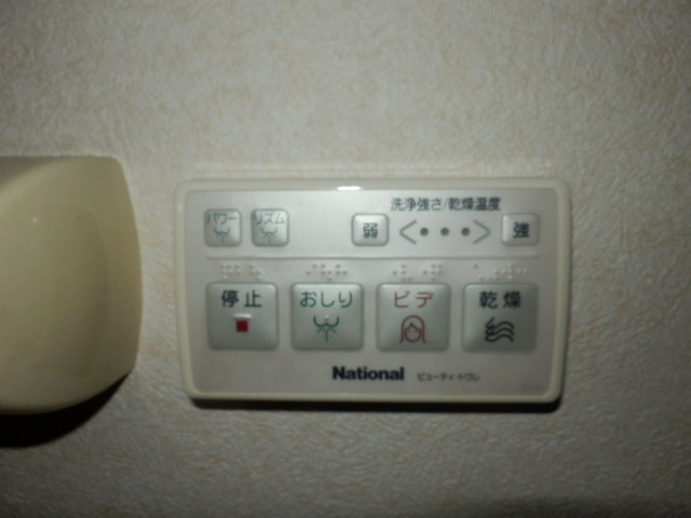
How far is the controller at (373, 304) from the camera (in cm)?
18.6
